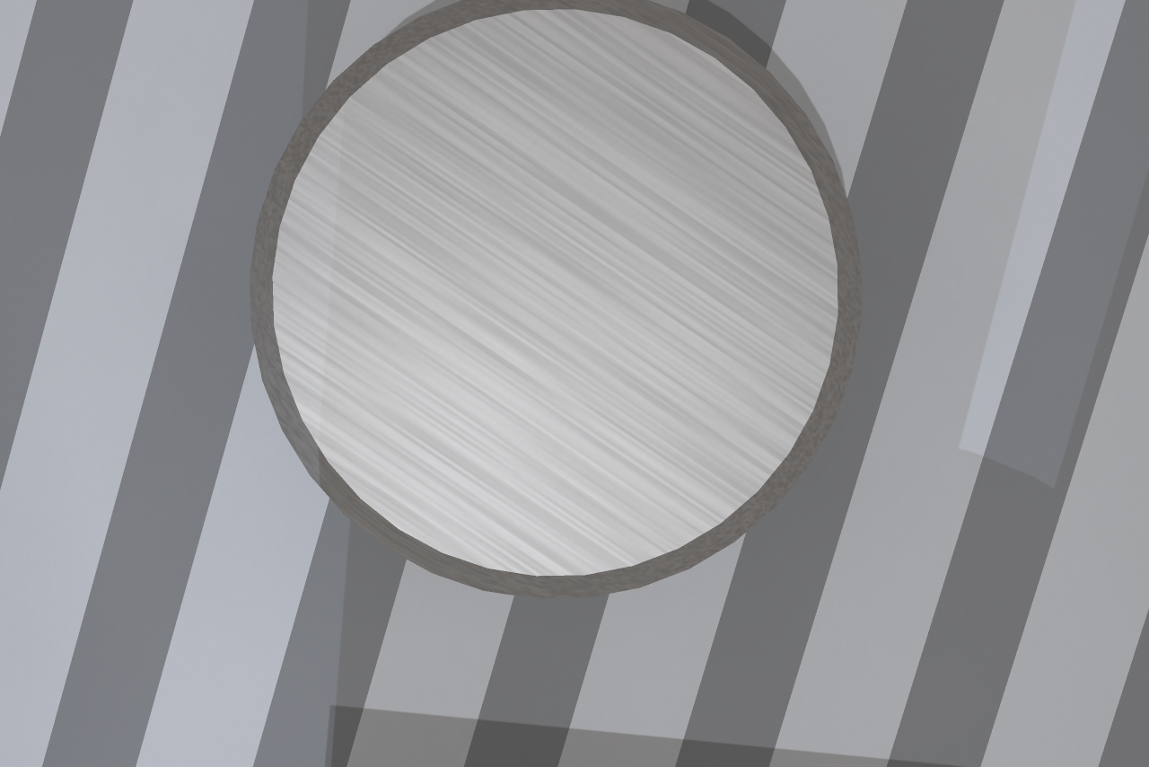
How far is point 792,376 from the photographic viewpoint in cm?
19.8

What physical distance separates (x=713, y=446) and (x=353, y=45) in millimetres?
88

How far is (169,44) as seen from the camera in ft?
0.756

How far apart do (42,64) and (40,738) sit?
109mm

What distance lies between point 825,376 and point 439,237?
0.056 metres

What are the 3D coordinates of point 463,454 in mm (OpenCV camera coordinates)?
(-15, 10, 199)

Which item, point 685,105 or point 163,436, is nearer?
point 685,105

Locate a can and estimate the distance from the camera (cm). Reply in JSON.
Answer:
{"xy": [556, 294], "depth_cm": 19.8}

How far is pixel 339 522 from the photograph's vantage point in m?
0.235

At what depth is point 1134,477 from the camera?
0.234m

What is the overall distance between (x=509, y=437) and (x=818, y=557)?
6.4 cm

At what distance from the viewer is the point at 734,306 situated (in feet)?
0.649

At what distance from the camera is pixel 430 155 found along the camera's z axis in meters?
0.197

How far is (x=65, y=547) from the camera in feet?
0.772

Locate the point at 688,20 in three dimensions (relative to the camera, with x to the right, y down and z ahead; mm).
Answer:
(16, -50, 199)

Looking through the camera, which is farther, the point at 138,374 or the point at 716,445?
the point at 138,374

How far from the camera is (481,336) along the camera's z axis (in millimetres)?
198
